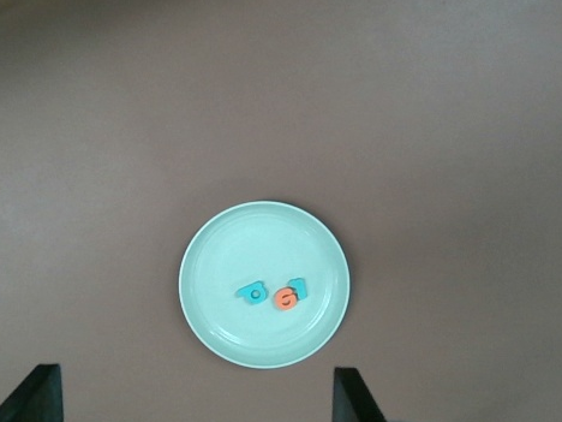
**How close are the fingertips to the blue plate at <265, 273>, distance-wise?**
0.402 m

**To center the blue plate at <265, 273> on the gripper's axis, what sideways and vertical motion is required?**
right 0.055 m; down 0.064 m

